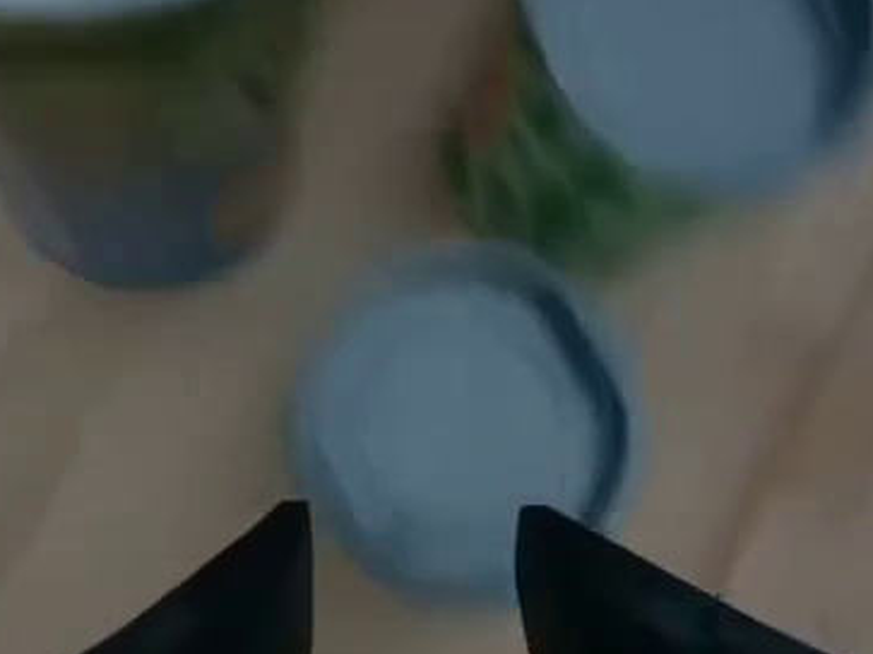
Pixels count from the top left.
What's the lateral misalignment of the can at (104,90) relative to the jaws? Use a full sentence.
The lateral offset of the can at (104,90) from the gripper fingertips is 3.7 cm to the left.

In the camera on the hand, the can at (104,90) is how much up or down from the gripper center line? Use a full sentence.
In the eye-in-hand camera, the up/down gap between the gripper's aim and the can at (104,90) is 5.9 cm up.

